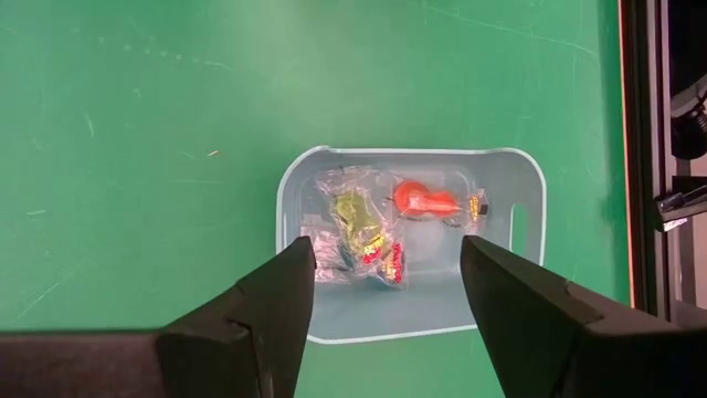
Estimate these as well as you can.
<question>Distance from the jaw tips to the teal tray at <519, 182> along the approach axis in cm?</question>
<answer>around 11.3 centimeters</answer>
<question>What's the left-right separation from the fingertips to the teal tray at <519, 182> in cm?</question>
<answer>right by 9.3 centimeters</answer>
